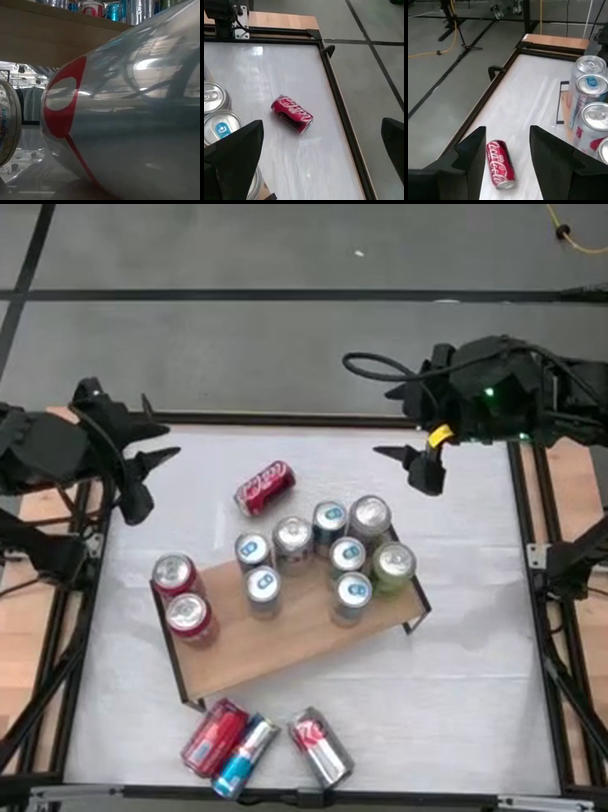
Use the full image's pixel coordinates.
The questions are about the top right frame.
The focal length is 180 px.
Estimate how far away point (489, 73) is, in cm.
81.7
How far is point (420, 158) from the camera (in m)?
1.583
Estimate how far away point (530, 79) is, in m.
0.734
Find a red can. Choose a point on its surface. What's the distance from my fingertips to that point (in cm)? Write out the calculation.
Where the fingertips would meet: pixel (506, 133), depth ≈ 11.0 cm
Red can: pixel (500, 164), depth ≈ 46.5 cm
Forward = object depth − fingertip depth = 46.5 − 11.0 = 35.5 cm
Right of the fingertips ≈ 1.8 cm
Down from the fingertips ≈ 14.4 cm
Straight-line distance = √(forward² + right² + down²) = √(35.5² + 1.8² + 14.4²) = 38.4 cm
